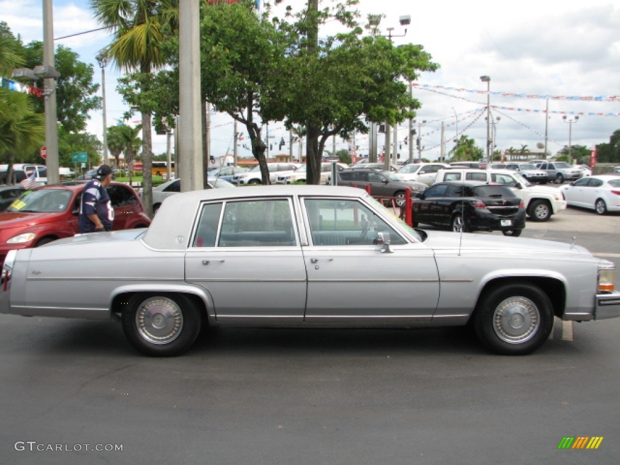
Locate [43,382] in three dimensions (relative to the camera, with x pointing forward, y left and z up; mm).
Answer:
(5004, 2242, -1263)

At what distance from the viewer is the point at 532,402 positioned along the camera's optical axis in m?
4.52

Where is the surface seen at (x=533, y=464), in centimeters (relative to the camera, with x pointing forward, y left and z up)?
(361, -136, -141)

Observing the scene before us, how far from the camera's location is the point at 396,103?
19734 mm

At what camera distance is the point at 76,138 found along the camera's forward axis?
197ft

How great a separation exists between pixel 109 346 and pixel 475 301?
3.61 metres

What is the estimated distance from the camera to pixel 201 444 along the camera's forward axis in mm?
3869

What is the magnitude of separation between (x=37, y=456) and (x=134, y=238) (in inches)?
99.5

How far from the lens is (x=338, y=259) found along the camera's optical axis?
17.4 ft

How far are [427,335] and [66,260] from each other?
3673 millimetres

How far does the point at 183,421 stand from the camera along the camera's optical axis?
4.23m

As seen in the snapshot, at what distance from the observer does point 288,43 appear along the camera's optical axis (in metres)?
14.2

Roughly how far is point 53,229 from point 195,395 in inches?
235

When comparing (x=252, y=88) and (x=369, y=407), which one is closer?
(x=369, y=407)

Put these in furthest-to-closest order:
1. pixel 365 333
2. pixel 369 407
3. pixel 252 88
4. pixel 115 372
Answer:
pixel 252 88
pixel 365 333
pixel 115 372
pixel 369 407

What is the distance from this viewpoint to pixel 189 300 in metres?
5.42

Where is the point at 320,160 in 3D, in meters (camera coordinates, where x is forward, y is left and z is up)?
(18.95, -0.34, 2.29)

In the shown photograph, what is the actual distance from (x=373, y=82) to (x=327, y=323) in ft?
42.6

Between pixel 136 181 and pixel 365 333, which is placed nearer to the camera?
pixel 365 333

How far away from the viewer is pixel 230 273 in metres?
5.30

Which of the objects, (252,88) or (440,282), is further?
(252,88)

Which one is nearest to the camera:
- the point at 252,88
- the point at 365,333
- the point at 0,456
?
the point at 0,456

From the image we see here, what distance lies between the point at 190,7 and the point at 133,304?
6.22 metres
